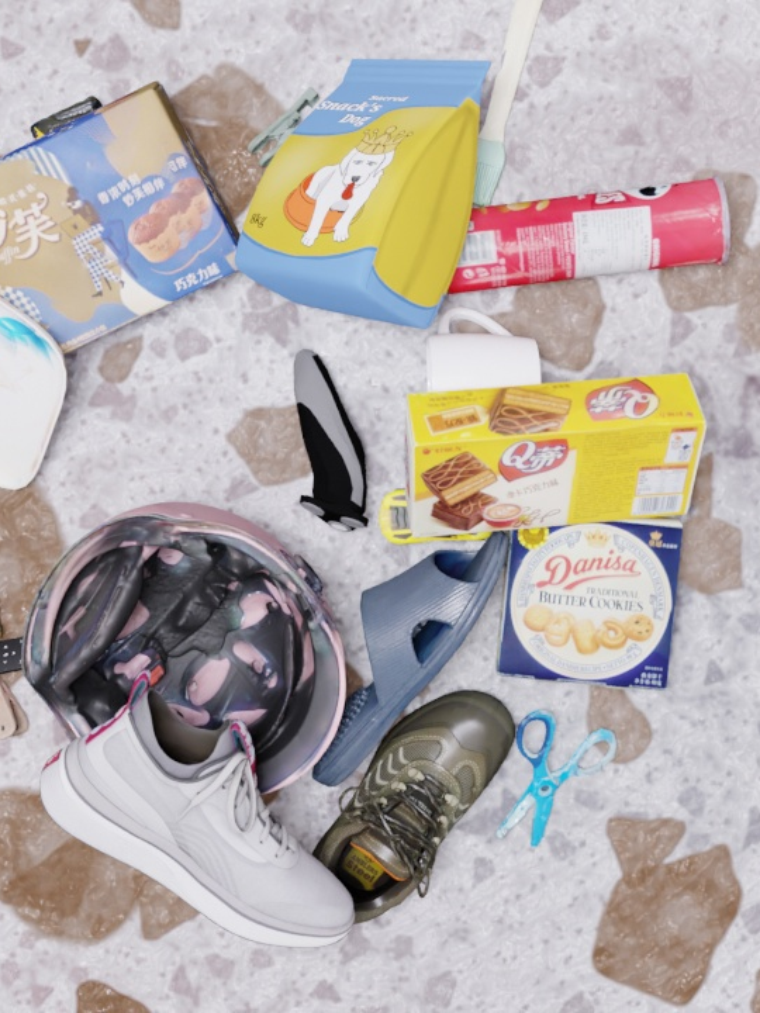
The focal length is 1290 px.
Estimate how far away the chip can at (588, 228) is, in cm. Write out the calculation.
Edge pixels: (461, 251), (730, 221)
True span parallel to the image plane ≈ 22.1 cm
Span in the image = √((730 − 461)² + (251 − 221)²) = 271 px
Distance = focal length × true span / span in the image = 1290 × 22.1 / 271 = 105.2 cm
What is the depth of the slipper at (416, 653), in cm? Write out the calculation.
Edge pixels: (508, 533), (312, 774)
True span parallel to the image plane ≈ 25.7 cm
Span in the image = √((508 − 312)² + (774 − 533)²) = 311 px
Distance = focal length × true span / span in the image = 1290 × 25.7 / 311 = 106.6 cm
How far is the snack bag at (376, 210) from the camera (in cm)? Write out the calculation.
Edge pixels: (364, 59), (364, 319)
True span parallel to the image plane ≈ 20.4 cm
Span in the image = 319 − 59 = 260 px
Distance = focal length × true span / span in the image = 1290 × 20.4 / 260 = 101.2 cm
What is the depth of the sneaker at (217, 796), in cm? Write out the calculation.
Edge pixels: (62, 747), (352, 925)
True span parallel to the image plane ≈ 25.5 cm
Span in the image = √((352 − 62)² + (925 − 747)²) = 340 px
Distance = focal length × true span / span in the image = 1290 × 25.5 / 340 = 96.8 cm
